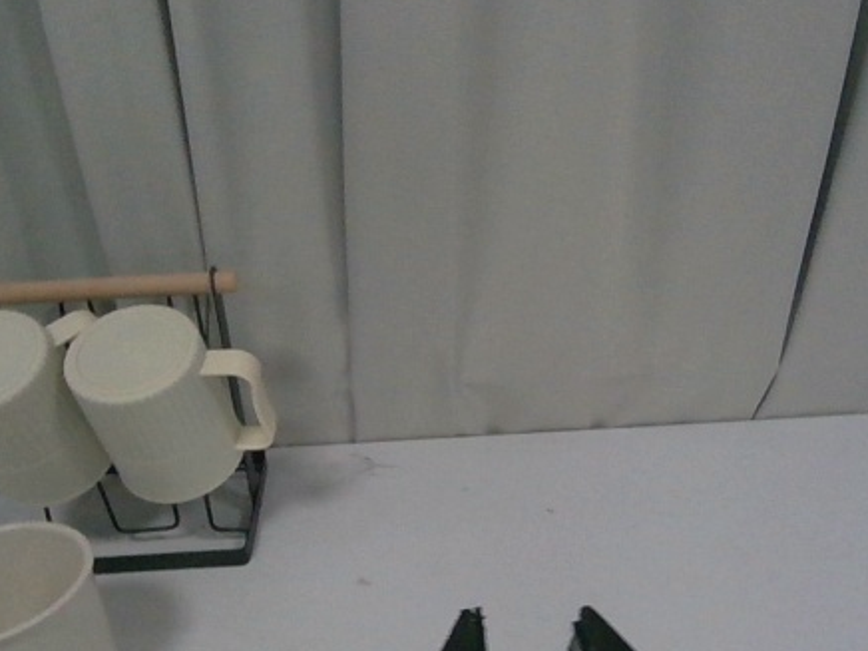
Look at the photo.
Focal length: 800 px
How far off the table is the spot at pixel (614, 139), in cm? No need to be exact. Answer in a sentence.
Its height is 24 cm.

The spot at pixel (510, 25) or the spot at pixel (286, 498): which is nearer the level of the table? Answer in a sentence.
The spot at pixel (286, 498) is lower.

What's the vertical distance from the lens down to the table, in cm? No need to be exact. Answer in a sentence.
It's 33 cm up.

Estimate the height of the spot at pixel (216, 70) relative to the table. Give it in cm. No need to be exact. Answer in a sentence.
Its height is 29 cm.

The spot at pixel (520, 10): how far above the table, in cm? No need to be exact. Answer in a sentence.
Its height is 32 cm.

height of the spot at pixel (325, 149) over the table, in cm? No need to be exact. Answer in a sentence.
Its height is 24 cm.

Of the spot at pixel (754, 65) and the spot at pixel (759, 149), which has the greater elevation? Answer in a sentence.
The spot at pixel (754, 65) is higher.

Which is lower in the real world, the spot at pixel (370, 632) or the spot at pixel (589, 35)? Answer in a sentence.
The spot at pixel (370, 632) is lower.

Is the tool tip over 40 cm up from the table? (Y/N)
N

